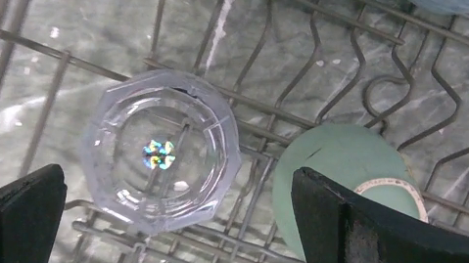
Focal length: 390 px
With respect to the gripper, is the mint-green cup @ (349, 154) located on the left or on the right?
Right.

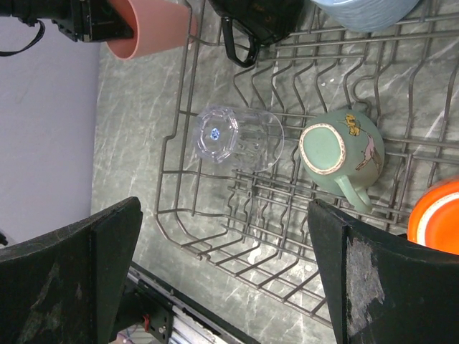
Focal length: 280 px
With respect to the gripper, is the black mug @ (267, 21) located on the left or on the right?
Right.

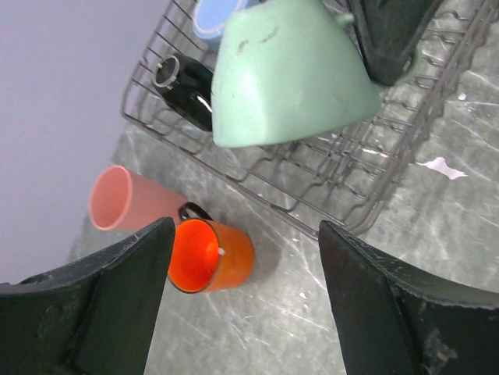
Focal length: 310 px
With respect to the gripper, is the orange mug @ (203, 263) located on the left or on the right?
Left.

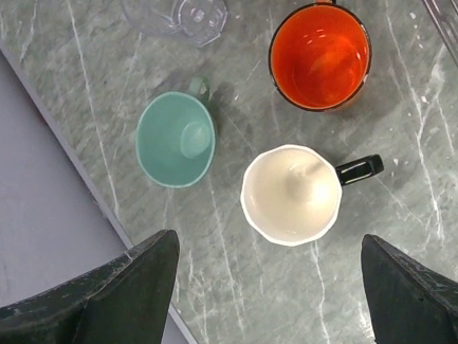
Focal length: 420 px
With respect to the gripper, is the mint-green cup @ (175, 128) located on the left or on the right?
Left.

